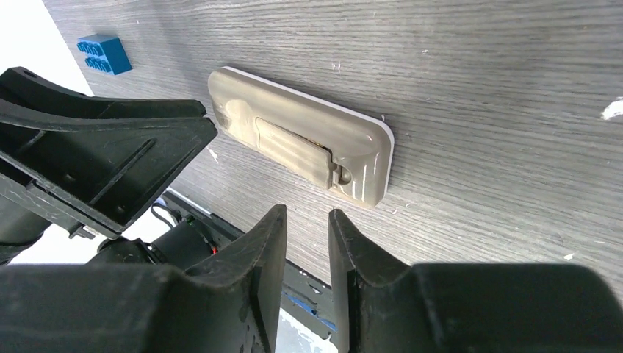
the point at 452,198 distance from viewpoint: 14.9 cm.
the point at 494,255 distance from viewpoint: 14.9 cm.
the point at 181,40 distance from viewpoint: 23.5 cm.
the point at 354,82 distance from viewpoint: 15.2 cm.
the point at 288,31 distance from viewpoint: 16.3 cm.
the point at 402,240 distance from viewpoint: 18.8 cm.
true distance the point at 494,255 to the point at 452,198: 3.4 cm.
